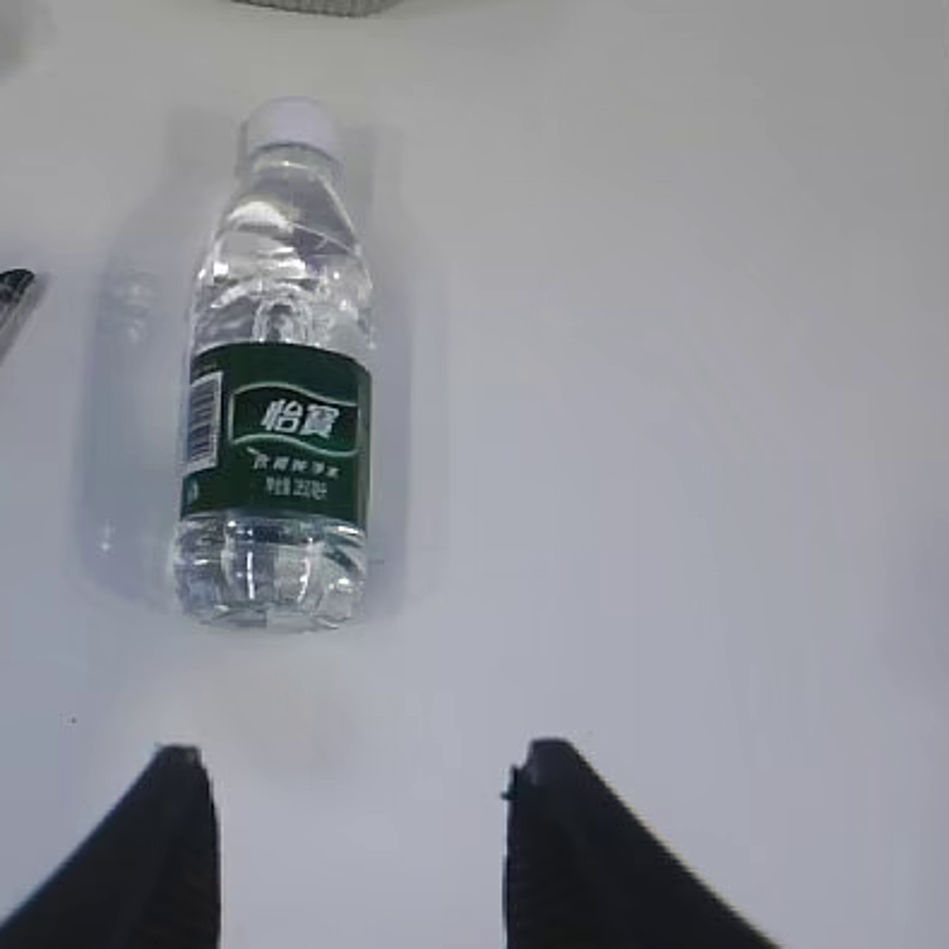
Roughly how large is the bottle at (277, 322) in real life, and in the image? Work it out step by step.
Real size ≈ 17.9 cm
Edges: (268, 625), (284, 99)
Size in the image = √((284 − 268)² + (625 − 99)²) = 526 px
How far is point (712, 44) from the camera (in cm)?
47.8
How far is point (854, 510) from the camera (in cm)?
43.8
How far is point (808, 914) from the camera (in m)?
0.402
